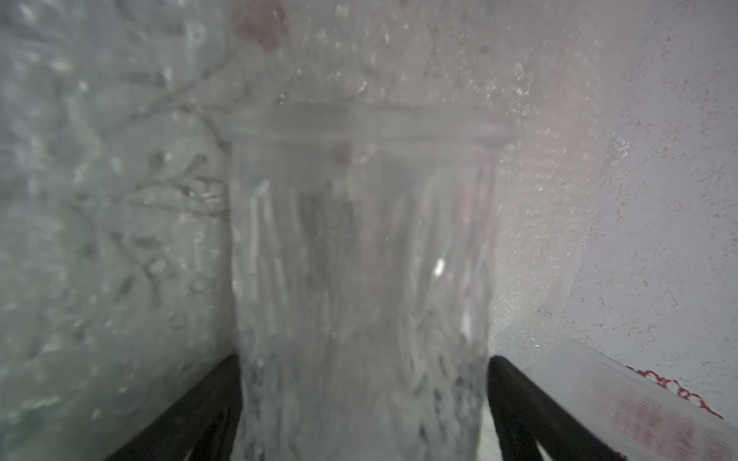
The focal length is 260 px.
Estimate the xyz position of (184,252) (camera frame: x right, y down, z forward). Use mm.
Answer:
(-56, 7, 79)

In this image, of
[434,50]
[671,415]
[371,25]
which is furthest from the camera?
[671,415]

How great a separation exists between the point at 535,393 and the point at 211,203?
0.363 feet

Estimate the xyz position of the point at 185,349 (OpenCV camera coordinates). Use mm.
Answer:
(-60, 38, 86)

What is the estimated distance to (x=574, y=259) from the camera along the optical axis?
48.9 centimetres

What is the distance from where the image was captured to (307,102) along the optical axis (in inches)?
3.66

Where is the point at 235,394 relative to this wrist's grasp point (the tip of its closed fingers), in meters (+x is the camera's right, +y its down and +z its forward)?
(-0.046, 0.004, -0.005)

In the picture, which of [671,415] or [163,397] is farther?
[671,415]

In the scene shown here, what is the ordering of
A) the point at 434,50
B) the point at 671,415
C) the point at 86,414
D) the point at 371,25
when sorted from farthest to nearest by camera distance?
the point at 671,415
the point at 434,50
the point at 371,25
the point at 86,414

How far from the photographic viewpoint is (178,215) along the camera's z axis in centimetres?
7.6

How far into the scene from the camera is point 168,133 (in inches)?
2.77

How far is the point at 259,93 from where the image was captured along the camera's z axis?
8.3 cm

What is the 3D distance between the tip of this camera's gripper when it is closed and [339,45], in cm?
11.4

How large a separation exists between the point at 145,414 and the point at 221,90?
3.87 inches

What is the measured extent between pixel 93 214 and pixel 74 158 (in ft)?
0.042

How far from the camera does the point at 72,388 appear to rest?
0.070 metres

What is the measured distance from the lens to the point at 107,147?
64 millimetres

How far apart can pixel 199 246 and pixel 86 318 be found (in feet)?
0.100

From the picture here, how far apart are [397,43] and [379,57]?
1.2 centimetres

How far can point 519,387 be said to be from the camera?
0.077 metres

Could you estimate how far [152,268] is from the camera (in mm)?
75

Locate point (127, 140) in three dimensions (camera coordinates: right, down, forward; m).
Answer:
(-0.061, -0.020, 0.066)

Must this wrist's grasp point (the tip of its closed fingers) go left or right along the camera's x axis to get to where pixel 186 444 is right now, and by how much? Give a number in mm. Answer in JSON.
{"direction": "left", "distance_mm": 47}

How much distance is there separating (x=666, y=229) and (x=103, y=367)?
65.8cm

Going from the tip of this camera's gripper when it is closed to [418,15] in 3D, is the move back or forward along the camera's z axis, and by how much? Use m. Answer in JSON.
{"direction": "forward", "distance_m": 0.021}

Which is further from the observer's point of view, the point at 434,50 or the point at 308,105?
the point at 434,50

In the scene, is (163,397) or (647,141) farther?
(647,141)
